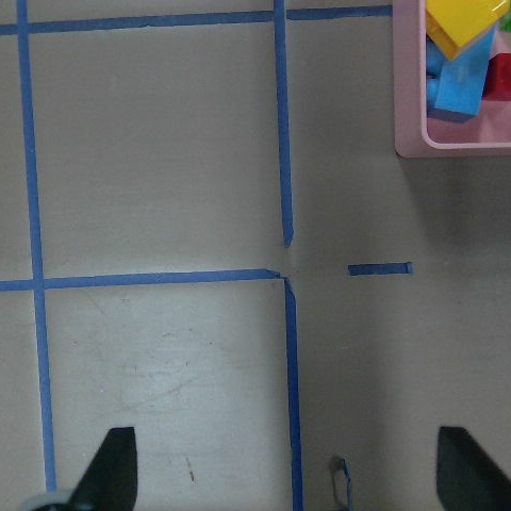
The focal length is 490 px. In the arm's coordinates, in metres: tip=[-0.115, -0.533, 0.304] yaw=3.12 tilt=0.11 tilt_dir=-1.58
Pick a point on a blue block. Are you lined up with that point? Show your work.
Blue block: pixel (456, 80)
Where the gripper would land: (268, 315)
Error right in the picture ≈ 0.165 m
Error up in the picture ≈ 0.206 m
Picture right, in the arm's axes = (cos(yaw), sin(yaw)) = (cos(3.12), sin(3.12)) = (-1.000, 0.022)
Picture up, in the arm's axes = (-sin(yaw), cos(yaw)) = (-0.022, -1.000)
Move = error right × picture right + error up × picture up = 0.165 × (-1.000, 0.022) + 0.206 × (-0.022, -1.000) = (-0.170, -0.202) m
Target = tip + move = (-0.115, -0.533) + (-0.170, -0.202) = (-0.285, -0.735) m
Length of the move = √((-0.170)² + (-0.202)²) = 0.264 m
Lined up (within 0.02 m)? 0.264 ≥ 0.02, so no
